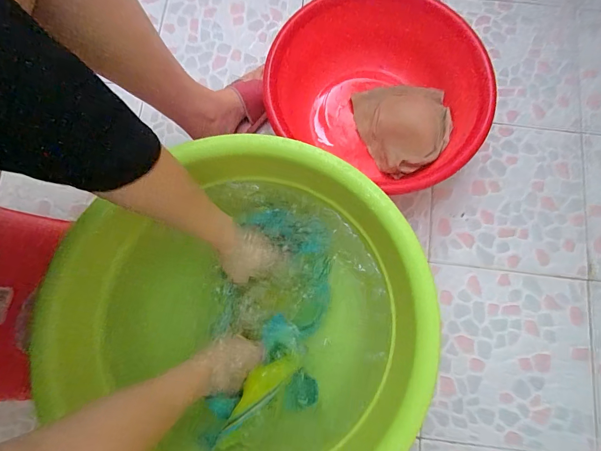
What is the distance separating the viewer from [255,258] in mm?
510

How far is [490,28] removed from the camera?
0.717m

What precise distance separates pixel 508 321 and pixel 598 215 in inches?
10.62

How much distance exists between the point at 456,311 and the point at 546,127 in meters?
0.414

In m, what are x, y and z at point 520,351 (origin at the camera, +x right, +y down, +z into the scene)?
(0.383, 0.218, 0.583)

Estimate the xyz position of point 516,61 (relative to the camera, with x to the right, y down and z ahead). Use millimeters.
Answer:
(449, -342, 699)

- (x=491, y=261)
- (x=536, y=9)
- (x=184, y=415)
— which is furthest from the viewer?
(x=536, y=9)

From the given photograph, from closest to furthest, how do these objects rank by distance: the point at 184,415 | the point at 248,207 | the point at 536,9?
1. the point at 184,415
2. the point at 248,207
3. the point at 536,9

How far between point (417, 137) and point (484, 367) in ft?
1.384

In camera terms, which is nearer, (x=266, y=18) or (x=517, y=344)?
(x=517, y=344)

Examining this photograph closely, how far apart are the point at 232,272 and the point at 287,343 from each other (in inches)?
5.04

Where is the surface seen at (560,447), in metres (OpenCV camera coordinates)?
(0.424, 0.361, 0.544)

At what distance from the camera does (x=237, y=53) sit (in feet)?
2.415

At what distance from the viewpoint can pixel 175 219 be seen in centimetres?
43.9

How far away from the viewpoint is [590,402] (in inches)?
21.88

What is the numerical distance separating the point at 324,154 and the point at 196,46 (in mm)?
455

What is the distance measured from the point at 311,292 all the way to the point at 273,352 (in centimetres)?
10.0

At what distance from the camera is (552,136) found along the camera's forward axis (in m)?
0.666

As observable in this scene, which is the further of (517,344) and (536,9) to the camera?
(536,9)

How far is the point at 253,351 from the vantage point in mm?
489

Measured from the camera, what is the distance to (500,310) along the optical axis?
60.0 cm

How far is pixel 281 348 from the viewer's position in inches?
19.33
